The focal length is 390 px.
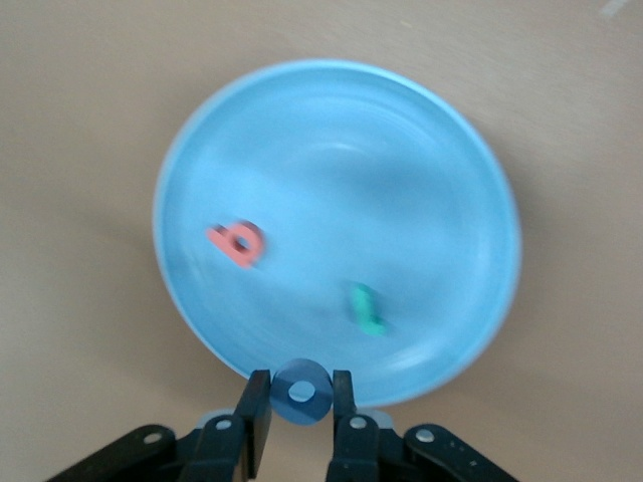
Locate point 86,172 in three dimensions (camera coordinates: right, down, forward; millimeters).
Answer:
(-153, -47, 249)

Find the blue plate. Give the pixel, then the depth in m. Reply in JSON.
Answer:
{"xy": [338, 141], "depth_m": 0.209}

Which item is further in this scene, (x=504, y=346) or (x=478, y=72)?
(x=504, y=346)

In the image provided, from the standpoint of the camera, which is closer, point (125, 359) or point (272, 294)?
point (272, 294)

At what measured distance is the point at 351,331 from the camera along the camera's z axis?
24.6cm

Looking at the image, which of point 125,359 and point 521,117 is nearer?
point 521,117

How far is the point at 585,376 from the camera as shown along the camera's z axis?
232mm

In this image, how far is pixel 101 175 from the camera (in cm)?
24.8

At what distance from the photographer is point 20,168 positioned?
10.12 inches

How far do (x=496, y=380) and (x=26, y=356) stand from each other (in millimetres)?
358

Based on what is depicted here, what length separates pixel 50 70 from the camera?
23.1 cm

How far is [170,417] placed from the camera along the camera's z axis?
0.306m

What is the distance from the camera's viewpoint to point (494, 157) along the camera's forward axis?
7.96 inches

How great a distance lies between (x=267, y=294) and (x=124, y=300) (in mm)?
112

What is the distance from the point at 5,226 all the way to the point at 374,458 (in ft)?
1.006

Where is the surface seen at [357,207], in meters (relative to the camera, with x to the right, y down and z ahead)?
(0.018, -0.021, 0.220)

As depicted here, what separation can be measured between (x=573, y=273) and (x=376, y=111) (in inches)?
5.52

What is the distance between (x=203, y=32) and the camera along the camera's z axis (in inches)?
8.19
